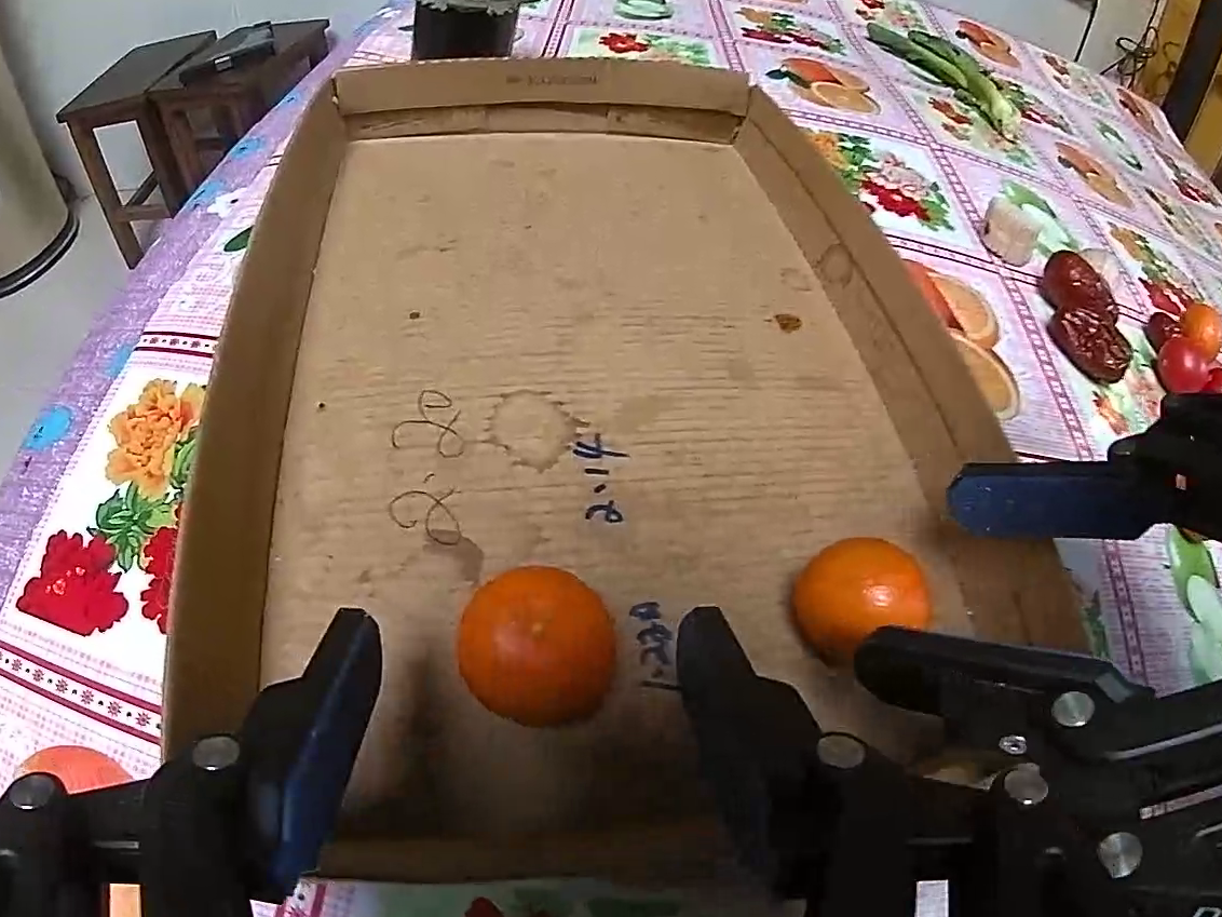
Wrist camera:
direct distance the orange near [533, 632]–the cardboard tray near [497, 267] (centimetres): 14
nearer item, the orange near [533, 632] vs the cardboard tray near [497, 267]: orange
the orange near [533, 632] breadth (centimetres): 3
